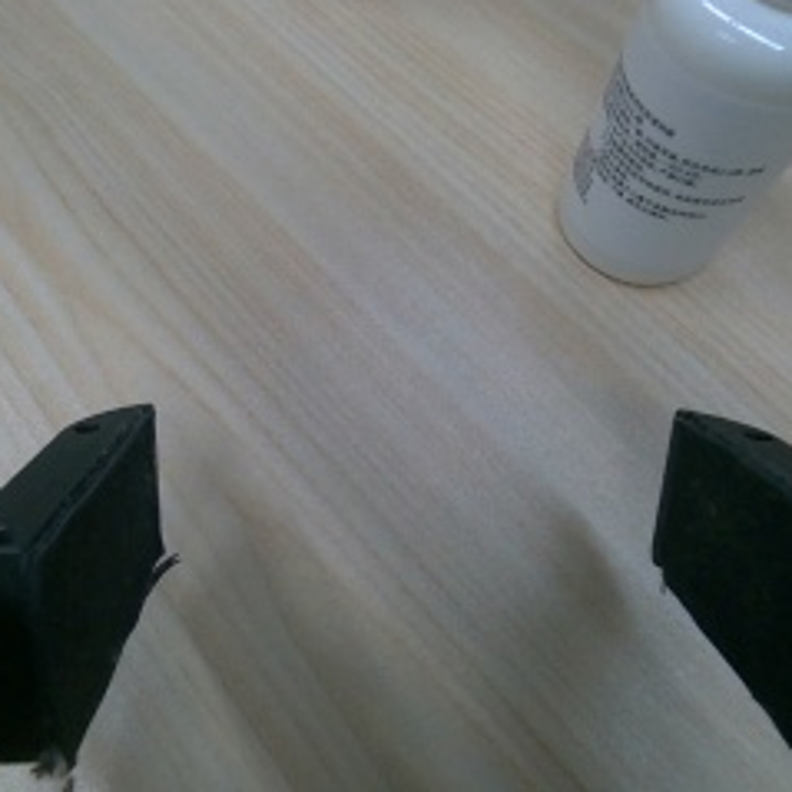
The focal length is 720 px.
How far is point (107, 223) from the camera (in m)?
0.135
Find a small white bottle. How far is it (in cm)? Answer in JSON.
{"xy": [710, 124], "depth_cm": 9.6}
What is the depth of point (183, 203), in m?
0.137
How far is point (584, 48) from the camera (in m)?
0.155
